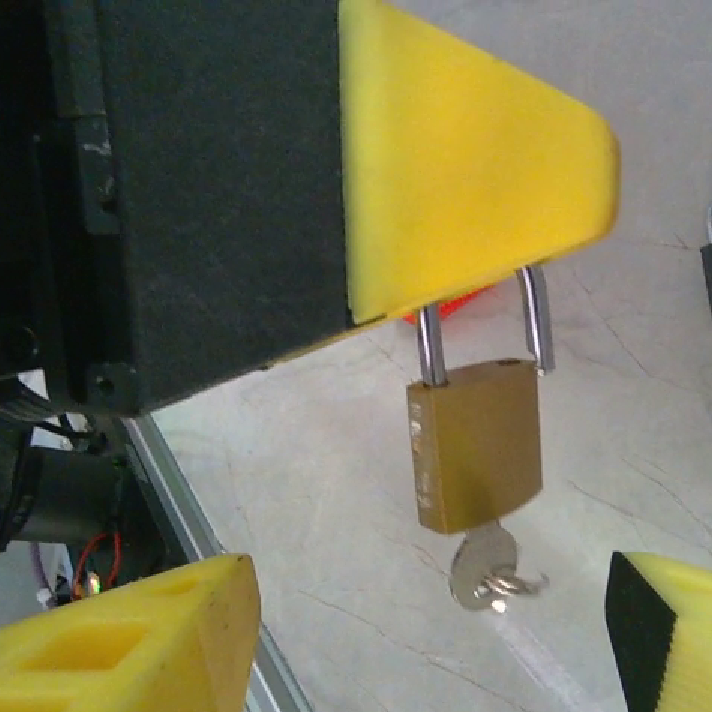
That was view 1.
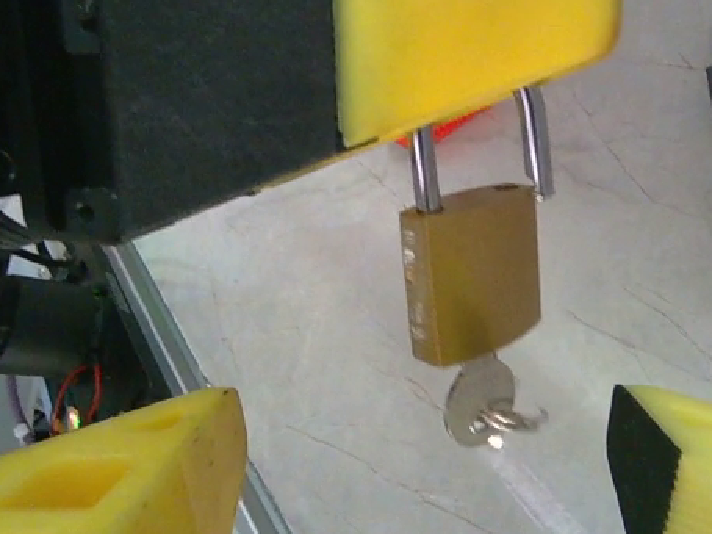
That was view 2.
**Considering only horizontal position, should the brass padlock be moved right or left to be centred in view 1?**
left

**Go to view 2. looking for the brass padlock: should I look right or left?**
right

